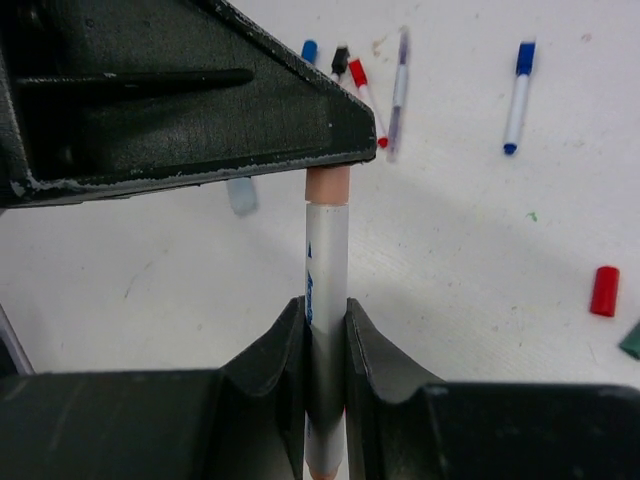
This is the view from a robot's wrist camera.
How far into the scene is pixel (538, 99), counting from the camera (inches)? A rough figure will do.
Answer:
12
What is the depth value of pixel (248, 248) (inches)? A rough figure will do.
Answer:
14
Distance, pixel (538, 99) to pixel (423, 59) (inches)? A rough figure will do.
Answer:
4
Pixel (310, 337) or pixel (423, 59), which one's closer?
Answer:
pixel (310, 337)
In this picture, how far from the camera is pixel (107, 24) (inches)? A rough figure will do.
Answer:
3
